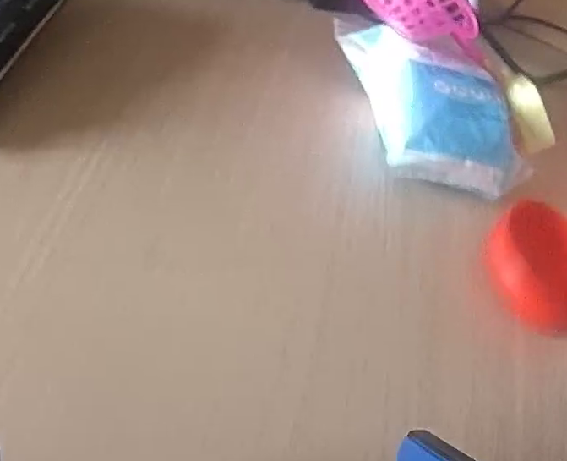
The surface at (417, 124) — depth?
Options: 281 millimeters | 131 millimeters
281 millimeters
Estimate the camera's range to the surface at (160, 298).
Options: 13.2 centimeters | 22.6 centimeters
22.6 centimeters
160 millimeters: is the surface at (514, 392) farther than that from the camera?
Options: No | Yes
Yes
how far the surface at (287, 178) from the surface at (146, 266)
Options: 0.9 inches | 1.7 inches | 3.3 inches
3.3 inches
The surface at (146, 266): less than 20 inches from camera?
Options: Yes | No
Yes
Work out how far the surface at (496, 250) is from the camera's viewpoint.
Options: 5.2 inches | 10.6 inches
10.6 inches
